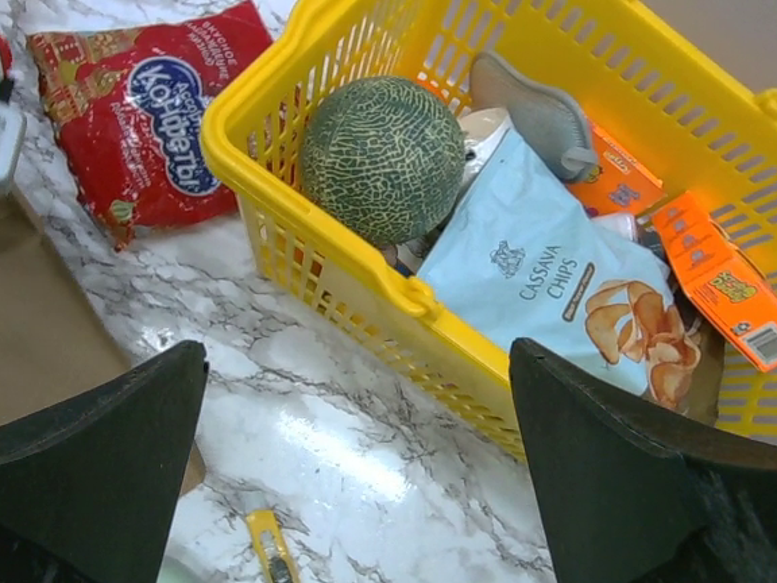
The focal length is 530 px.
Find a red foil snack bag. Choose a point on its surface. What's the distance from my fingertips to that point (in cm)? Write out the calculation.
Where the fingertips would meet: pixel (355, 351), depth ~ 14.9 cm
Red foil snack bag: pixel (126, 95), depth ~ 45.5 cm
Forward = object depth - fingertip depth = 45.5 - 14.9 = 30.6 cm
Right of the fingertips ~ -21.2 cm
Down from the fingertips ~ -18.0 cm
Total distance = sqrt(forward**2 + right**2 + down**2) = sqrt(30.6**2 + (-21.2)**2 + (-18.0)**2) = 41.3 cm
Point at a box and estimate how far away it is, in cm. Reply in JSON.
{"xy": [722, 284], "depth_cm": 39.3}
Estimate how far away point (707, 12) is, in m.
0.427
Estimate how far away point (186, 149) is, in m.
0.471
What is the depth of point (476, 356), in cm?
28.5
